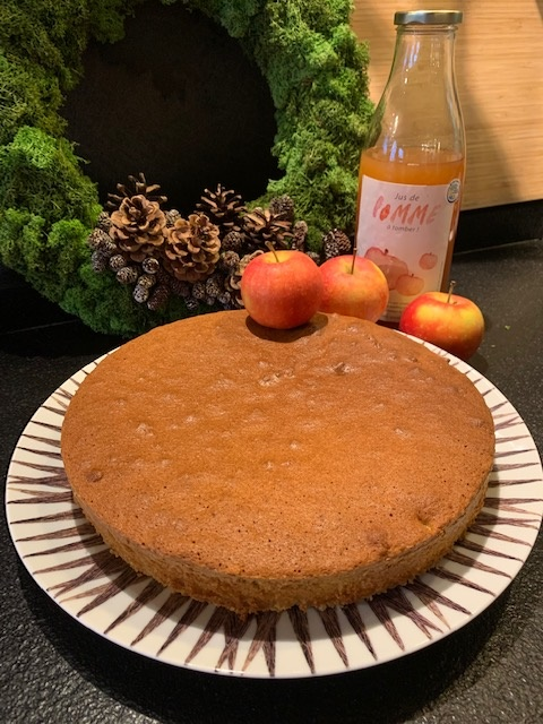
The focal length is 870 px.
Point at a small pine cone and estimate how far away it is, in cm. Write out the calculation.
Location: (192, 248)
Edges: (187, 281), (198, 214)
Apparent span = sqrt((198 - 187)^2 + (281 - 214)^2) = 68 px
True span: about 5.5 cm
Distance from the camera = focal length * true span / apparent span = 870 * 5.5 / 68 = 70.4 cm
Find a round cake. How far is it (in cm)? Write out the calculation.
Location: (278, 459)
Edges: (65, 453), (489, 466)
Apparent span = sqrt((489 - 65)^2 + (466 - 453)^2) = 424 px
True span: about 26.3 cm
Distance from the camera = focal length * true span / apparent span = 870 * 26.3 / 424 = 54.0 cm
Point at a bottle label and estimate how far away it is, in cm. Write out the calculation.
Location: (406, 235)
Edges: (397, 320), (407, 184)
Apparent span = sqrt((407 - 397)^2 + (320 - 184)^2) = 136 px
True span: about 11.3 cm
Distance from the camera = focal length * true span / apparent span = 870 * 11.3 / 136 = 72.3 cm
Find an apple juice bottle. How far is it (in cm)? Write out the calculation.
Location: (413, 162)
Edges: (395, 322), (427, 10)
Apparent span = sqrt((427 - 395)^2 + (322 - 10)^2) = 314 px
True span: about 25.9 cm
Distance from the camera = focal length * true span / apparent span = 870 * 25.9 / 314 = 71.8 cm
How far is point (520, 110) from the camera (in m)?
0.911
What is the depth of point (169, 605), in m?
0.511
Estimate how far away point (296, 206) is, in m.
0.754
